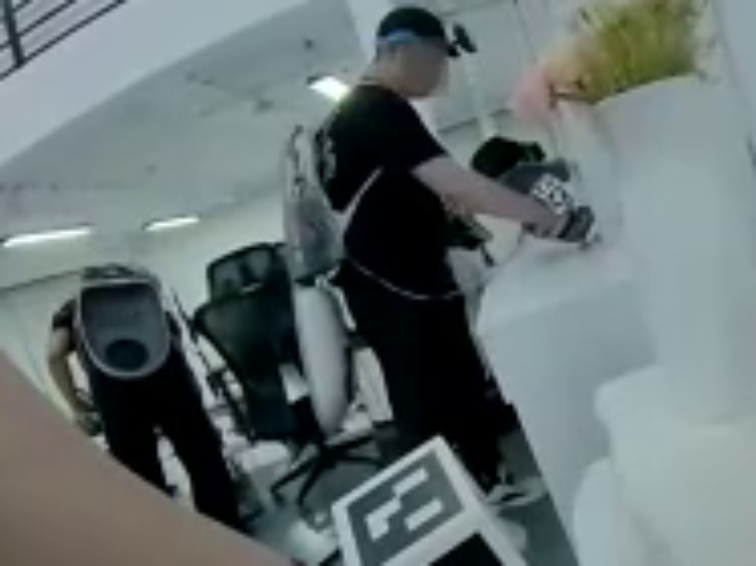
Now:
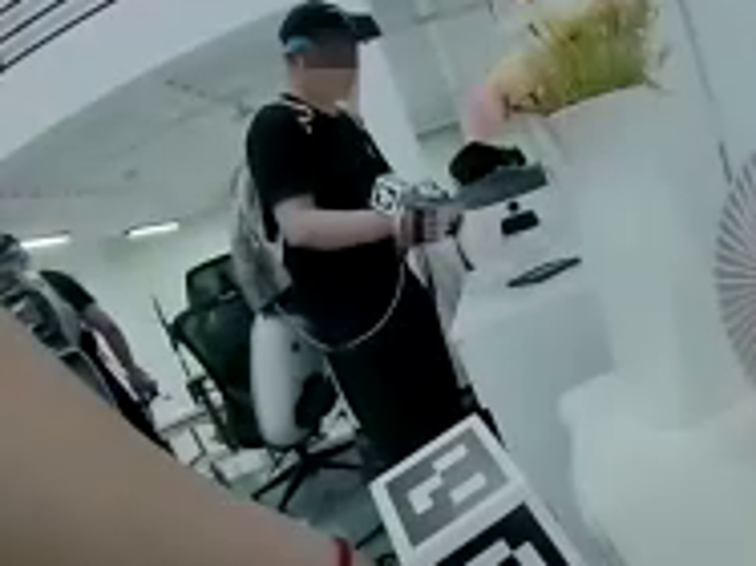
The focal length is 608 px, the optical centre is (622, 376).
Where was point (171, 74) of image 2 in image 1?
[193, 68]
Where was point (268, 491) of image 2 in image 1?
[286, 483]
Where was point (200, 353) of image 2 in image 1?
[220, 345]
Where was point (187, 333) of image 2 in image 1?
[208, 325]
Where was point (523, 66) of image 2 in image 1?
[572, 53]
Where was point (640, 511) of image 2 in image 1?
[683, 506]
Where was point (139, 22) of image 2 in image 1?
[161, 15]
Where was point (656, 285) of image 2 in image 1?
[703, 277]
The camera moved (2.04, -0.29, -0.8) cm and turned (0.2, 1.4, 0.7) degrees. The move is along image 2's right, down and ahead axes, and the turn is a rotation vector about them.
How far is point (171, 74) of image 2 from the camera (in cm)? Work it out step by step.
Same point in image 1: (193, 68)
Lens distortion: too large to triangulate
Depth by eye ≈ 274.4 cm
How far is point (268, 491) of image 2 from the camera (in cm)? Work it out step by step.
Same point in image 1: (286, 483)
Lens distortion: too large to triangulate
Depth by eye ≈ 260.0 cm
